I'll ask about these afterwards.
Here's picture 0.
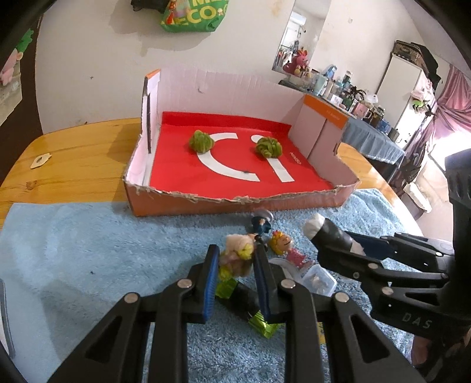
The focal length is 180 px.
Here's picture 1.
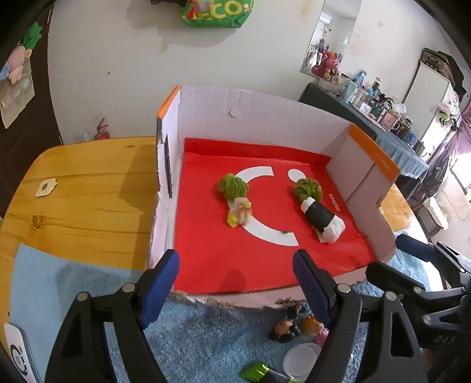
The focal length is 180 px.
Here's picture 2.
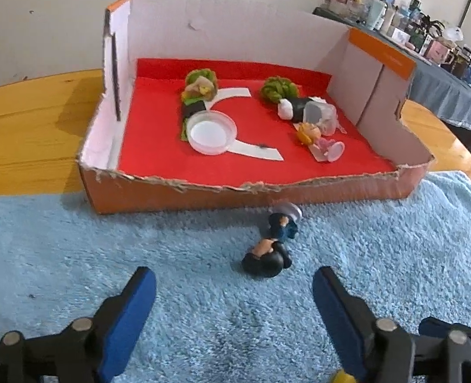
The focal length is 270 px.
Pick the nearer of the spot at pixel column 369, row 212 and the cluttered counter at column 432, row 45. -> the spot at pixel column 369, row 212
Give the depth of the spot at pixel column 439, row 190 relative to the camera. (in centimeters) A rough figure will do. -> around 26 centimeters
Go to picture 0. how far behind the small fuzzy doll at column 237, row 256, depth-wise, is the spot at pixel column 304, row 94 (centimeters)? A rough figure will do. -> around 18 centimeters
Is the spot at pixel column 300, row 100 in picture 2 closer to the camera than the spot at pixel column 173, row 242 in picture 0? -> no
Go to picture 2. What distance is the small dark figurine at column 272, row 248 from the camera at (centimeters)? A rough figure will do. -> around 16 centimeters
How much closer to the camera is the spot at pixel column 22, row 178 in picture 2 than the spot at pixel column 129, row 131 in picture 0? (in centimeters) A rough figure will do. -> 10 centimeters
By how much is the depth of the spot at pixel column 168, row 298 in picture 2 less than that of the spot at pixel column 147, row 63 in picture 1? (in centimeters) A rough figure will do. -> 59 centimeters
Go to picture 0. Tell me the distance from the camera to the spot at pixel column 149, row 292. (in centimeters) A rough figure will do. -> around 12 centimeters
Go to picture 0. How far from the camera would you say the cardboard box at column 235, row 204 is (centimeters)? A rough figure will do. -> around 16 centimeters
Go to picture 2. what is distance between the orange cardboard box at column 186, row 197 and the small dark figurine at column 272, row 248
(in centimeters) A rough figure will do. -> around 6 centimeters
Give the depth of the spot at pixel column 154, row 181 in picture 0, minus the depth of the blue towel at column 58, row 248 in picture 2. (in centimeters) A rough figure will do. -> 5 centimeters
